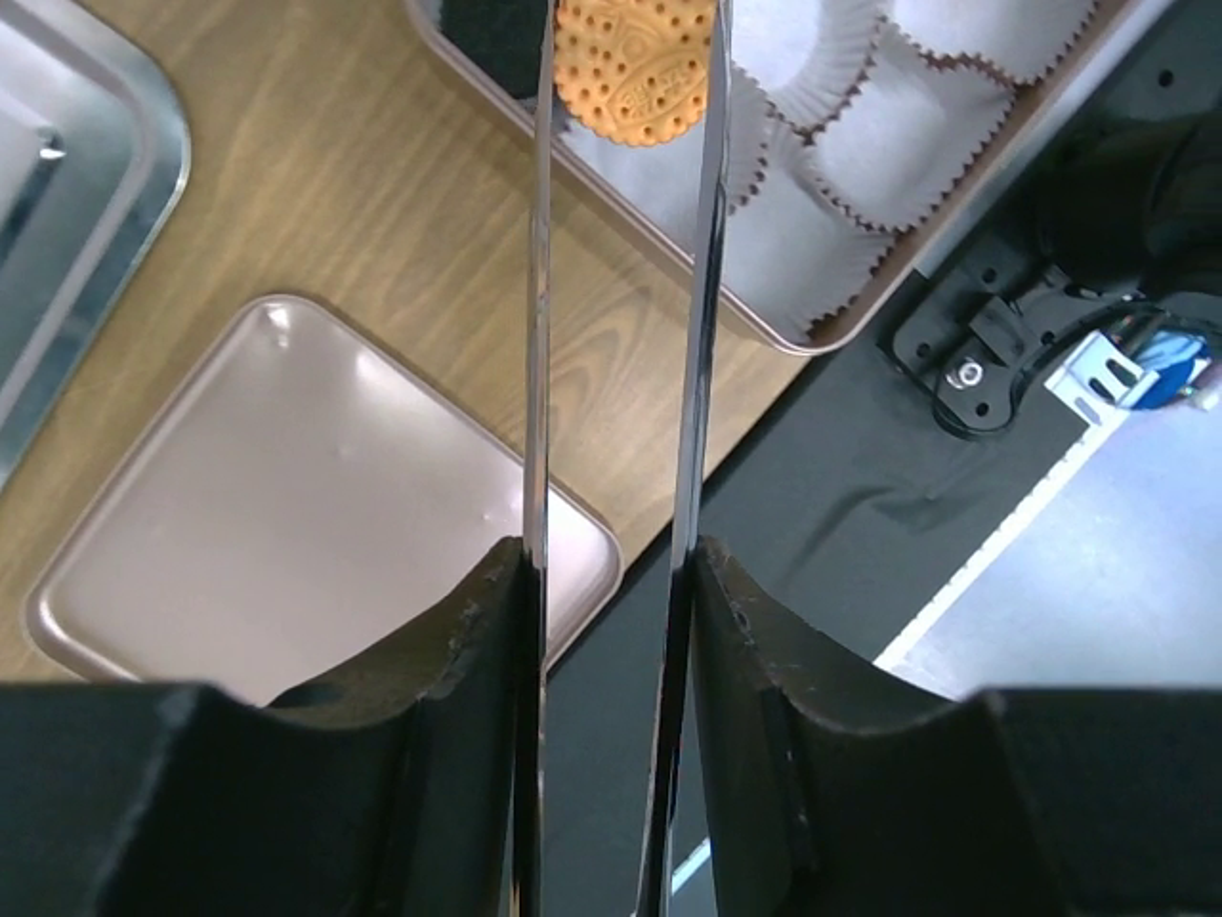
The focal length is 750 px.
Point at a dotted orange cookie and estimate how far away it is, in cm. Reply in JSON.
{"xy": [631, 56], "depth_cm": 19.5}
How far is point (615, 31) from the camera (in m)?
0.19
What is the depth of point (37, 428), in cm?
28.1
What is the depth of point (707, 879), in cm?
37.6
